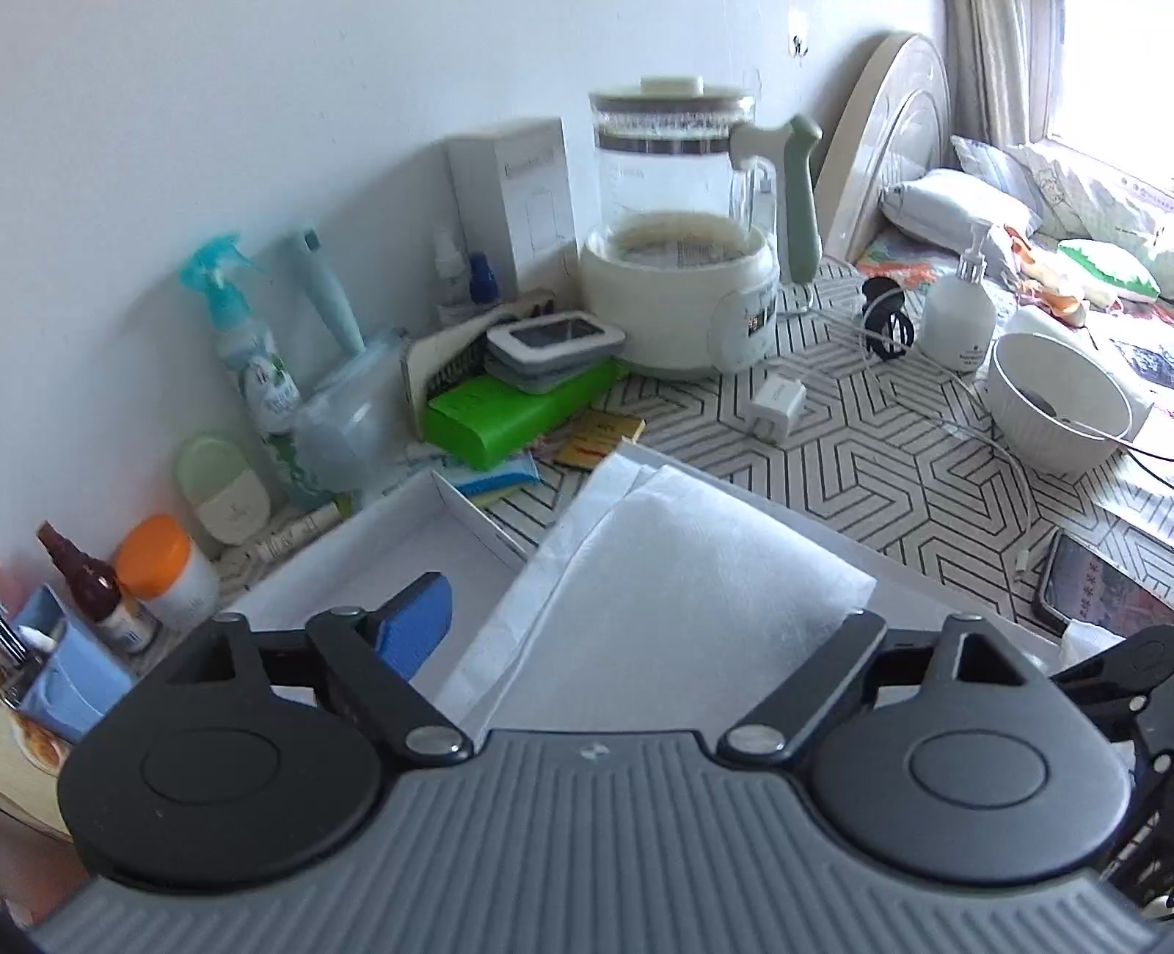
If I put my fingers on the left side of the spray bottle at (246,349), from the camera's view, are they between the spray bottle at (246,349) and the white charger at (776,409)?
No

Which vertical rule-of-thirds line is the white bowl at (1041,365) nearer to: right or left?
Right

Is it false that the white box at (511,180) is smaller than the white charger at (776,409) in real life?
Yes

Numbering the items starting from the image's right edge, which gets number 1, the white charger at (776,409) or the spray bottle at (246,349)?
The white charger

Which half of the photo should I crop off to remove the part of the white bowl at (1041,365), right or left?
Right

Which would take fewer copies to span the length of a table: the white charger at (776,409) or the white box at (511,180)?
The white box

